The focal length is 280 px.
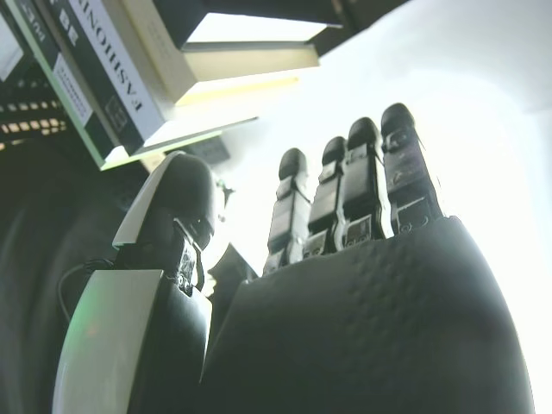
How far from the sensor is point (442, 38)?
0.354 metres

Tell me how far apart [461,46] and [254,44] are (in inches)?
10.90

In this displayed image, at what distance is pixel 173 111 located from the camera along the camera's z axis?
20.0 cm

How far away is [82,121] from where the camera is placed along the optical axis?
0.246 meters

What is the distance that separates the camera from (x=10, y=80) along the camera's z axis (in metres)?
0.328

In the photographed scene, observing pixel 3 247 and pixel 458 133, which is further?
pixel 3 247

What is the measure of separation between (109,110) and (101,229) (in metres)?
0.847

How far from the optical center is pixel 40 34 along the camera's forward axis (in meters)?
0.225

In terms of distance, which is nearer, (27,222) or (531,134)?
(531,134)

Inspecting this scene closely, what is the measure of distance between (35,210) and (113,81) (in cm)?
82.7

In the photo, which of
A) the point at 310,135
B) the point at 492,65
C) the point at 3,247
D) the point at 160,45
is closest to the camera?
the point at 160,45

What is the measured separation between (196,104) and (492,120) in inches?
14.49

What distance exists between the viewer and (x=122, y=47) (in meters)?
0.184

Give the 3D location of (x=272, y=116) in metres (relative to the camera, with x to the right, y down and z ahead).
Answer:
(-0.044, -0.198, 0.547)

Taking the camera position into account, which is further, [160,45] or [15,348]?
[15,348]

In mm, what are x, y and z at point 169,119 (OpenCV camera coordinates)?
(-88, -70, 198)

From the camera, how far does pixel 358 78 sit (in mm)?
432

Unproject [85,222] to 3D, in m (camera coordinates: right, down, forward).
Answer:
(-0.655, 0.010, 0.884)

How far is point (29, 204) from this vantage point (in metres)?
0.766

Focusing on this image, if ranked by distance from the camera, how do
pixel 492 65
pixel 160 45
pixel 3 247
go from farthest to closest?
pixel 3 247, pixel 492 65, pixel 160 45

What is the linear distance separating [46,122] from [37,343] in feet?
2.214

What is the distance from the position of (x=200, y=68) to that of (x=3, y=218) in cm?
88.2

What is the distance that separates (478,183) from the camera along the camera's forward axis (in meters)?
0.415
